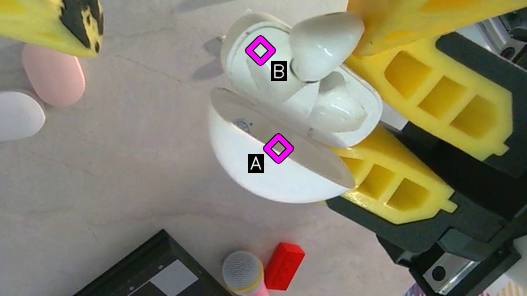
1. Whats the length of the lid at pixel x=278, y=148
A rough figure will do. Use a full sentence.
Based on the photo, the length of the lid at pixel x=278, y=148 is estimated at 39 mm.
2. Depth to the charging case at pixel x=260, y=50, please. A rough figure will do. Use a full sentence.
The charging case at pixel x=260, y=50 is at a depth of 91 mm.
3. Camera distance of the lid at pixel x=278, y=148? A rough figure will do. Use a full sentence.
Seen from the camera, the lid at pixel x=278, y=148 lies at a depth of 92 mm.
